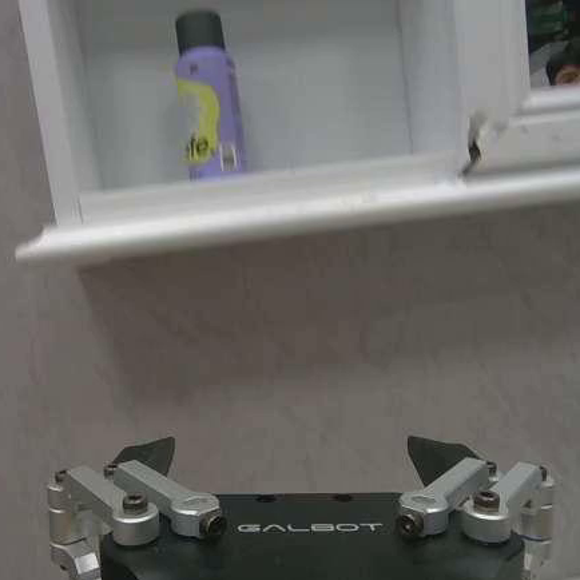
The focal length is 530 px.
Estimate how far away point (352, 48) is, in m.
0.423
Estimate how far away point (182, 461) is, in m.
0.448
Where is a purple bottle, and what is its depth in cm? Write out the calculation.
Location: (205, 67)
Endpoints: (181, 97), (237, 90)
Apparent span = sqrt((237 - 181)^2 + (97 - 90)^2) = 56 px
Real span ≈ 3.9 cm
Depth = focal length * real span / apparent span = 530 * 3.9 / 56 = 36.9 cm
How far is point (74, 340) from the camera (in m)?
0.429
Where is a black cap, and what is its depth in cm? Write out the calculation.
Location: (199, 27)
Endpoints: (176, 33), (221, 28)
Apparent span = sqrt((221 - 176)^2 + (33 - 28)^2) = 45 px
Real span ≈ 3.2 cm
Depth = focal length * real span / apparent span = 530 * 3.2 / 45 = 37.7 cm
